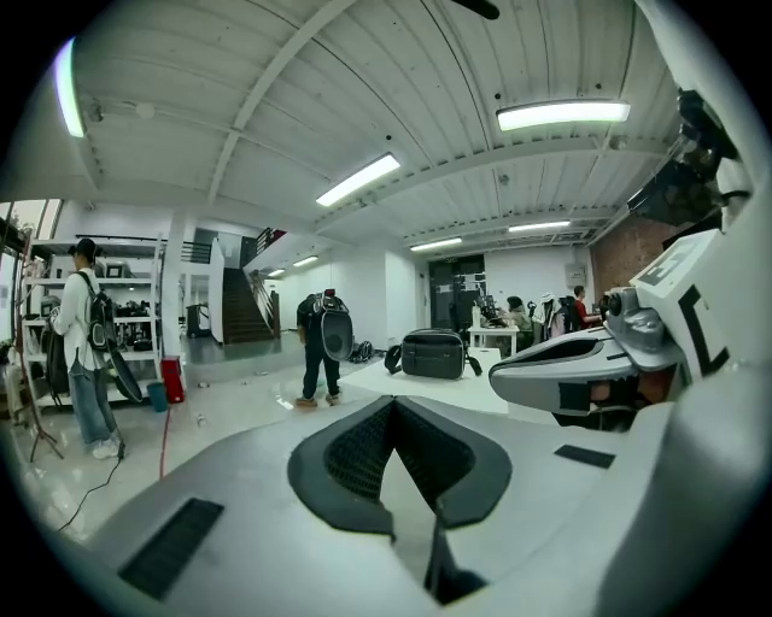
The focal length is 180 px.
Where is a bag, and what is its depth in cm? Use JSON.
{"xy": [432, 353], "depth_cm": 65.8}
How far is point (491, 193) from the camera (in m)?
2.346
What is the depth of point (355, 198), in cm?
260.6
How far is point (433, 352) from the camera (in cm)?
65.5
